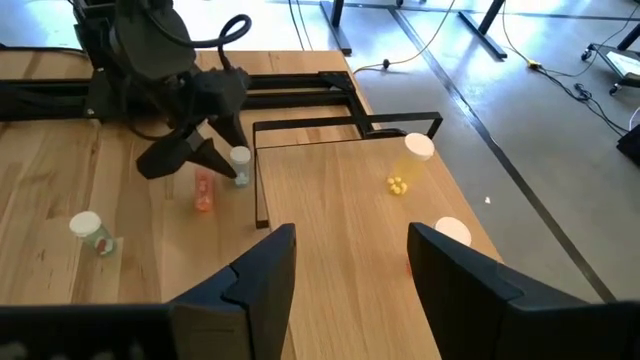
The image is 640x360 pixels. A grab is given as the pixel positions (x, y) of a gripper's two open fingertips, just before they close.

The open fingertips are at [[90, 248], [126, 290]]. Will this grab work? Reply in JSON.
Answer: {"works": false, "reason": "finger_hits_object"}

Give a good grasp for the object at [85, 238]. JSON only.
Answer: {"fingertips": [[72, 249], [116, 222]]}

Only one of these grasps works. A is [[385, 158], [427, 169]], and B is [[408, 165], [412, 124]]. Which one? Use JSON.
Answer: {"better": "A", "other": "finger_hits_object"}

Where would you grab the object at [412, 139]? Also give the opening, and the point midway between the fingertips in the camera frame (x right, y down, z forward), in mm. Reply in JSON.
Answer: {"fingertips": [[384, 153], [432, 178]], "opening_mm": 49, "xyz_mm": [74, -13, 297]}

